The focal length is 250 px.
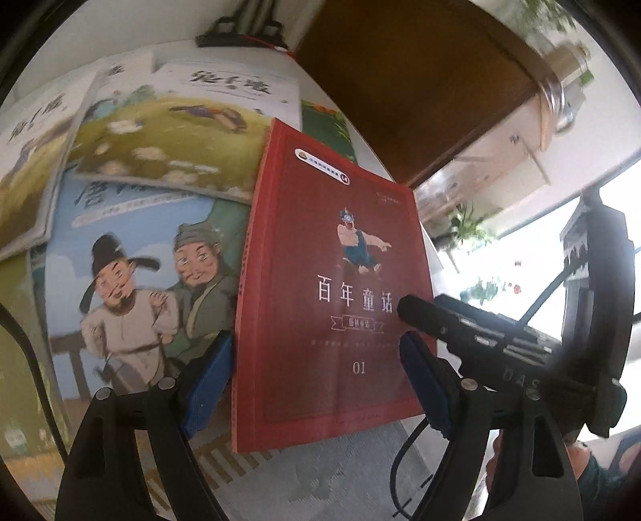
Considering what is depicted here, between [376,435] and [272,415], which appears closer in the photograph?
[272,415]

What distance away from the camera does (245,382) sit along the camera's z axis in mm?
109

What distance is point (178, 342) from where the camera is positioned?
0.12 meters

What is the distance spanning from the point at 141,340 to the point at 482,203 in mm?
1612

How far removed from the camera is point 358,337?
0.16 metres

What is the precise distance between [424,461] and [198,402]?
0.768 ft

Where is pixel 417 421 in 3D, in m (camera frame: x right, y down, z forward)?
(0.094, 0.145, 0.185)

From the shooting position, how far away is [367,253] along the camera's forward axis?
0.19m

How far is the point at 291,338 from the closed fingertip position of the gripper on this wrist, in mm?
16

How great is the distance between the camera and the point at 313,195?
0.18 metres

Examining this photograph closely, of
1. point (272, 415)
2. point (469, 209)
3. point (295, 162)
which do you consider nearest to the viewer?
point (272, 415)

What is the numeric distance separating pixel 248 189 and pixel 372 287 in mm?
114

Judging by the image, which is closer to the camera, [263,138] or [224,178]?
[224,178]

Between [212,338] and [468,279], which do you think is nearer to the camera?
[212,338]

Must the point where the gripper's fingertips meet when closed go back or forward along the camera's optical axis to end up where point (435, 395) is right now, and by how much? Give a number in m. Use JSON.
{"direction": "back", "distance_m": 0.058}

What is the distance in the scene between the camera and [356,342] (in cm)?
15.6

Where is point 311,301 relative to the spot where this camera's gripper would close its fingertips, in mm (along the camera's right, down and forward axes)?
(-3, -14, 18)

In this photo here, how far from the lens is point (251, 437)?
0.326 ft

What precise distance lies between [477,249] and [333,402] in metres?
1.61

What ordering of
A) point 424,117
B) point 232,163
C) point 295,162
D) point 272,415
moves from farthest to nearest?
1. point 424,117
2. point 295,162
3. point 232,163
4. point 272,415

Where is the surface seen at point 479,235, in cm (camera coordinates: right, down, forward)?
(99.1, -19.8, 126.9)

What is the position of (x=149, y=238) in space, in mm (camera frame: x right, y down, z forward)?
(-103, -18, 124)

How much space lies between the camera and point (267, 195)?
0.16 meters

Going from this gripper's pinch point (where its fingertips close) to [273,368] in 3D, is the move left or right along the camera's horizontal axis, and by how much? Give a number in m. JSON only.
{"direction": "left", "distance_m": 0.023}

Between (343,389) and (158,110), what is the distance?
0.26m

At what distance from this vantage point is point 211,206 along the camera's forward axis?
14.8 cm

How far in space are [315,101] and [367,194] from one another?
6.75 inches
